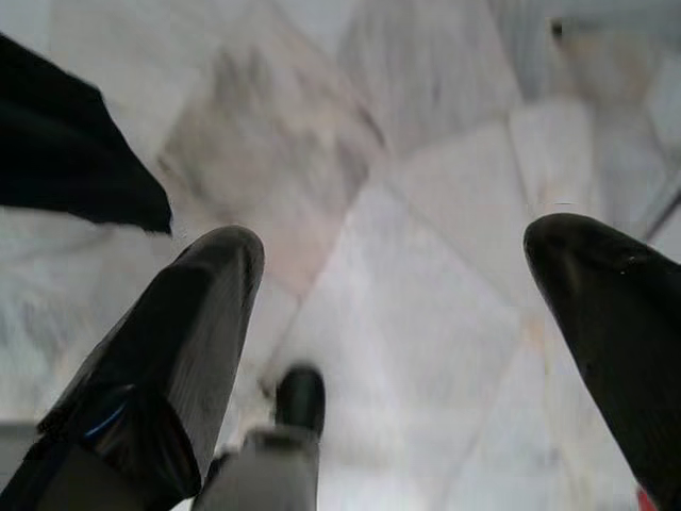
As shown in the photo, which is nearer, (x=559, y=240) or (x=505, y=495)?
(x=559, y=240)

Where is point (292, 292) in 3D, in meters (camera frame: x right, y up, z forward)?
(-0.071, -0.062, 0.641)

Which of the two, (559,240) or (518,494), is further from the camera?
(518,494)

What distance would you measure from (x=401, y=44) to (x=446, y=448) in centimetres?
64.0

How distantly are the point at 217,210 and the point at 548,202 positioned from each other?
20.95 inches

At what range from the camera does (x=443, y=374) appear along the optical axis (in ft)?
2.09

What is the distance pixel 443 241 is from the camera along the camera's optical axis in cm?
66.3

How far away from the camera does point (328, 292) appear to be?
0.64m

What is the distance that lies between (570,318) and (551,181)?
0.72 meters

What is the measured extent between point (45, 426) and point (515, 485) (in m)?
0.71

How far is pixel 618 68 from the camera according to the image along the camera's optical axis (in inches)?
32.49

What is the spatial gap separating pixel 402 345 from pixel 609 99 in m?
0.62

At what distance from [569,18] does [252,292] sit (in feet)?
3.19

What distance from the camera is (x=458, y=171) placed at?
682 millimetres

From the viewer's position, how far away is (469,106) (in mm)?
706

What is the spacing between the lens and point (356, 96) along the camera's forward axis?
0.69 meters

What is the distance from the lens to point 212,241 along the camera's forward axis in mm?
88

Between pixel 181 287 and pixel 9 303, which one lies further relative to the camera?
pixel 9 303

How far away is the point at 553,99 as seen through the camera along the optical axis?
2.529 ft

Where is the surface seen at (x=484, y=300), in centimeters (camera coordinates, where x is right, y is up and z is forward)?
(22.2, -7.6, 65.3)

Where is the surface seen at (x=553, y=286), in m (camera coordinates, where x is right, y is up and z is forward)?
(0.045, -0.008, 0.089)
